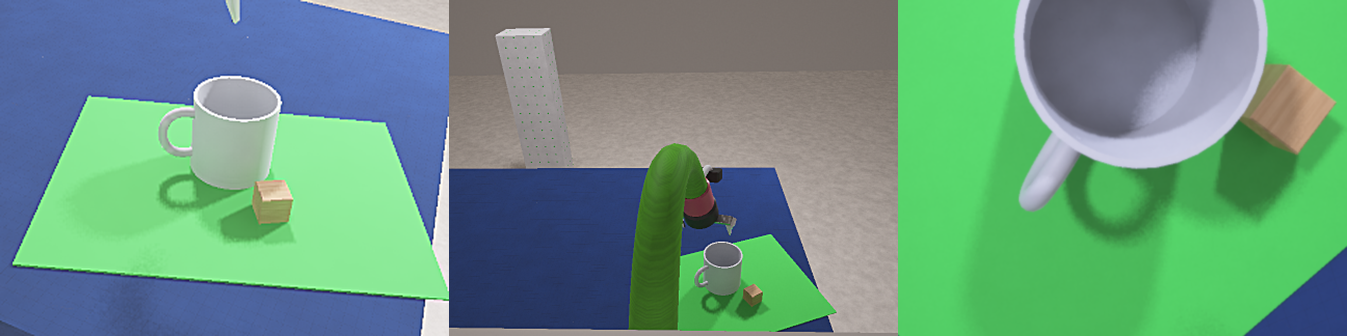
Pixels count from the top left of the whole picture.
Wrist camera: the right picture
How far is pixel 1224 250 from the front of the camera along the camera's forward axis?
30.5 centimetres

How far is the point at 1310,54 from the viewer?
0.954 feet

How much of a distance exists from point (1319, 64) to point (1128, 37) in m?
0.103

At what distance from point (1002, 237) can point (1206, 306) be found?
11.9 cm

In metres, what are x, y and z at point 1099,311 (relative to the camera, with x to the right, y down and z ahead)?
(-0.013, 0.079, 0.302)

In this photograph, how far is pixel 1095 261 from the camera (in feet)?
0.972

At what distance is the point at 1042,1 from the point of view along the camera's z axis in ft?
0.863

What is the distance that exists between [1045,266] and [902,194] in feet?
0.269

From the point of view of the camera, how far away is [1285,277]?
314 millimetres

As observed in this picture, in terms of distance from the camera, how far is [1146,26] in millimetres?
272

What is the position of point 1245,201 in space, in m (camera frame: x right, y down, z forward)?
(0.067, 0.018, 0.301)

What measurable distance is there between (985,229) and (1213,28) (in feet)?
0.495

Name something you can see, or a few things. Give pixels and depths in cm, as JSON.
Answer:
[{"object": "block", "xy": [1286, 108], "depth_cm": 26.2}, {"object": "mug", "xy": [1135, 67], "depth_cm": 27.5}]

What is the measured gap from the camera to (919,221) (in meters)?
0.279

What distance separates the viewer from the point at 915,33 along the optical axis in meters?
0.262
